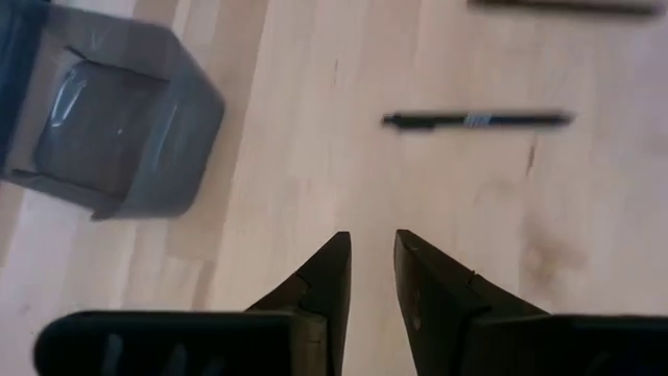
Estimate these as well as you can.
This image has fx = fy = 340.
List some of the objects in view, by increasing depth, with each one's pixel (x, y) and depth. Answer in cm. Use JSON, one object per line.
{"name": "black pen", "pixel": [406, 120], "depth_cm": 28.0}
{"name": "gray plastic container", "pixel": [110, 116], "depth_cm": 32.2}

